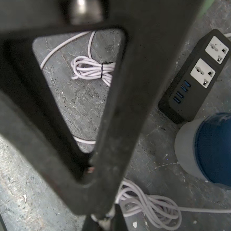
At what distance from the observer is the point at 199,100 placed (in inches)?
10.98

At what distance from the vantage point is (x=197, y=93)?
0.279 m

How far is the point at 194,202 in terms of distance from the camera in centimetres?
28.9

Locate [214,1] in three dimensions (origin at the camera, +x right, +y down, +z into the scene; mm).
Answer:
(191, -208, 347)

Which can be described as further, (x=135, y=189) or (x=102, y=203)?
(x=135, y=189)

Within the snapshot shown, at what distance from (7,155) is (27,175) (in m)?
0.037

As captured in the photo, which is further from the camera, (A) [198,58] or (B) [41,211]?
(A) [198,58]

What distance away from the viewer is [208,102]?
0.317m

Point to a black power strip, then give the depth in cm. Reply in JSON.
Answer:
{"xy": [195, 74], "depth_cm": 28.2}

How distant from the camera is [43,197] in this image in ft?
0.786

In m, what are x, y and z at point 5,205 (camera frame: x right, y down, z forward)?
(-0.144, 0.109, 0.229)

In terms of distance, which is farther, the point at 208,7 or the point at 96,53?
the point at 208,7

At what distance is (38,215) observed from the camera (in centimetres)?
23.6

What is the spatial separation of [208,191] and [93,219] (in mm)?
279

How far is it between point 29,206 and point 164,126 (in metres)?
0.223

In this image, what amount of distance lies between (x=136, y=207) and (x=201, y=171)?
10.6 cm

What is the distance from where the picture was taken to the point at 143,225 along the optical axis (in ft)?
0.875

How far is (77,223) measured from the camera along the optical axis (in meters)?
0.246
